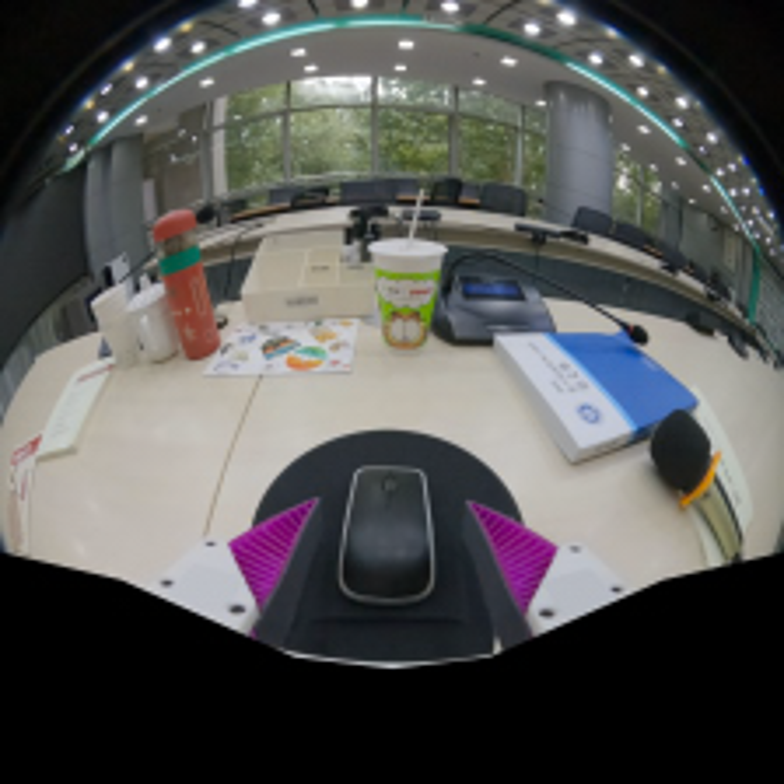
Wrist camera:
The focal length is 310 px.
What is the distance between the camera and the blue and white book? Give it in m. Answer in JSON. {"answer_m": 0.296}
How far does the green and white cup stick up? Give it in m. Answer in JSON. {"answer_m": 0.134}
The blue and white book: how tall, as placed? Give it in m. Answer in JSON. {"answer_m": 0.029}
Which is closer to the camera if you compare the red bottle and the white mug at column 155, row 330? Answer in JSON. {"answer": "red bottle"}
